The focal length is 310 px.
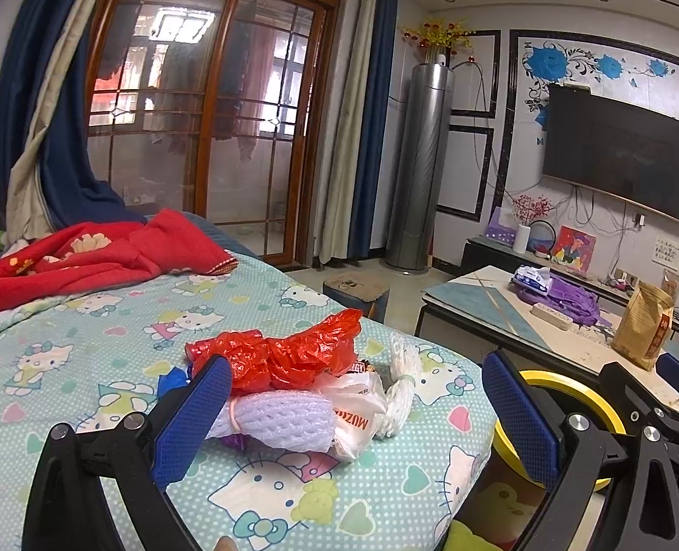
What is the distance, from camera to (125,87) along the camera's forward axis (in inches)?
46.80

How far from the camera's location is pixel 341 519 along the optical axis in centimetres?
17.6

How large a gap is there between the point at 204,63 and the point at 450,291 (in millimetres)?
1903

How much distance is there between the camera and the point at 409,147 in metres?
2.334

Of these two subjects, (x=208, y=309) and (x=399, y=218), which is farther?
(x=399, y=218)

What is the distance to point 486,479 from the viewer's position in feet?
1.156

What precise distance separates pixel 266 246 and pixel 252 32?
1630 mm

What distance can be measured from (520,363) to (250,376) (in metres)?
0.855

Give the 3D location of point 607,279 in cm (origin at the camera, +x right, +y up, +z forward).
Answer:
(185.8, -2.7, 153.3)

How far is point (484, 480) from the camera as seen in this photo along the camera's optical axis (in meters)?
0.354

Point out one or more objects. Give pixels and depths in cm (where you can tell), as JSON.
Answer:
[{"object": "crumpled red bag", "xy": [284, 356], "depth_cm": 21.8}, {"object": "white wrapper", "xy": [356, 414], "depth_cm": 22.4}, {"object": "lilac foam net", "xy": [279, 419]}, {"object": "bunched white net", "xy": [399, 386]}, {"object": "bed", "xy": [104, 356], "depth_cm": 29.3}]

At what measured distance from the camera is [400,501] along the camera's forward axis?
19.4cm

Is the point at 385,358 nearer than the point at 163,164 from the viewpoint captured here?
Yes

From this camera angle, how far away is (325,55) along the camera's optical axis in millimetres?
1914

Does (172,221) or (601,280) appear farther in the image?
(601,280)

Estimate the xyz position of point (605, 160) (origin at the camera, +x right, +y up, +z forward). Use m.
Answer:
(1.845, 0.814, 1.423)

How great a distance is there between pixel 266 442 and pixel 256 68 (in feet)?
7.268

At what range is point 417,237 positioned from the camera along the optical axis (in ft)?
8.189
